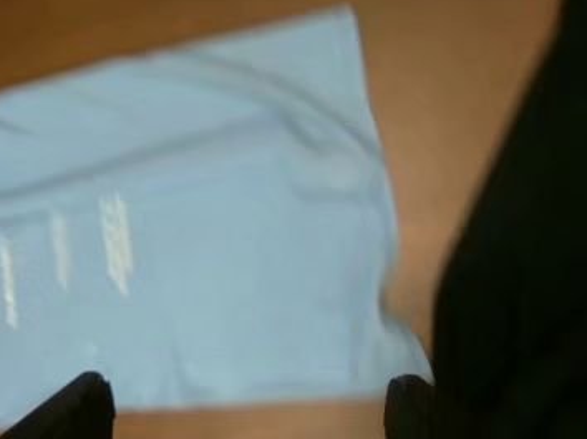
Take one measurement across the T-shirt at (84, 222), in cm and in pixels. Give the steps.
Actual span: about 33.7 cm
Opposite edges: (54, 77), (123, 408)
Apparent span = sqrt((123 - 54)^2 + (408 - 77)^2) = 338 px
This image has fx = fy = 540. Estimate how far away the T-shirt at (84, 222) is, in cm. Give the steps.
Distance = focal length * actual span / apparent span = 540 * 33.7 / 338 = 53.8 cm
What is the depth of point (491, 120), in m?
0.452
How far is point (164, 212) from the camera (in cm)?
50.9
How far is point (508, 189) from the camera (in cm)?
43.7
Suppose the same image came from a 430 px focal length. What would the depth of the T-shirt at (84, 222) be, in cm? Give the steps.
Distance = focal length * actual span / apparent span = 430 * 33.7 / 338 = 42.9 cm
